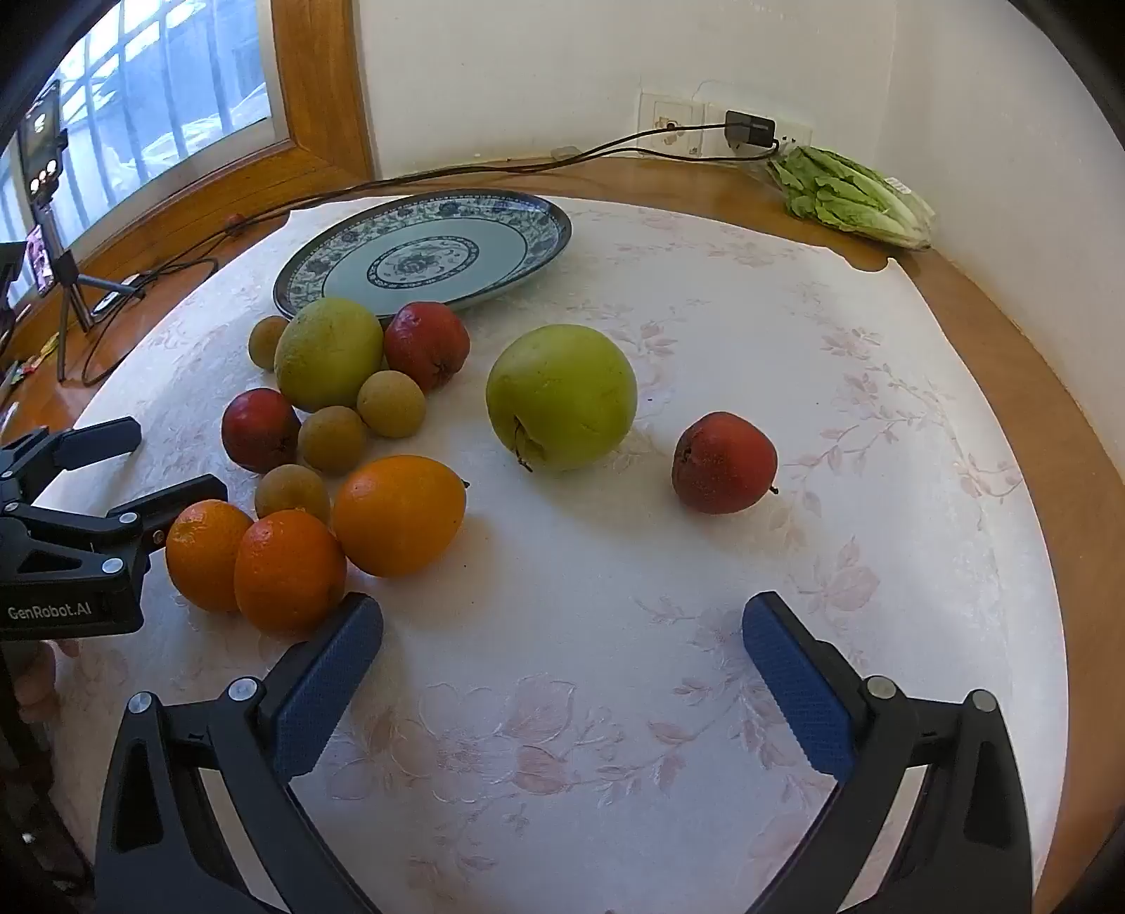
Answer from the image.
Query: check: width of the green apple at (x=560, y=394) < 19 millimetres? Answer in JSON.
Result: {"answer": false}
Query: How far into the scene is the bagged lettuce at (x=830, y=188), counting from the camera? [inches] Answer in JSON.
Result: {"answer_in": 12.8}
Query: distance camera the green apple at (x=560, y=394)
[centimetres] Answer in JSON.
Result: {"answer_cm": 11.6}
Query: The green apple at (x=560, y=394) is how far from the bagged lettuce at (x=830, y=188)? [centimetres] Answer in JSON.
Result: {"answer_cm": 44.9}
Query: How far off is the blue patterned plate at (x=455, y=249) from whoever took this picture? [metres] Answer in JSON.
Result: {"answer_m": 0.235}
